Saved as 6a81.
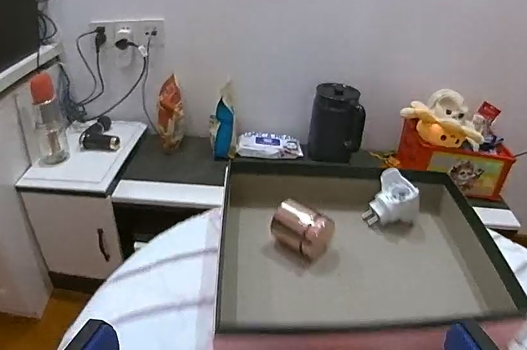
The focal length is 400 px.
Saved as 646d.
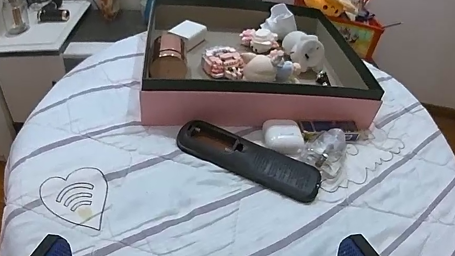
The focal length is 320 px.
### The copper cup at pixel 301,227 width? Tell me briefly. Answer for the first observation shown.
The copper cup at pixel 301,227: about 6.6cm.

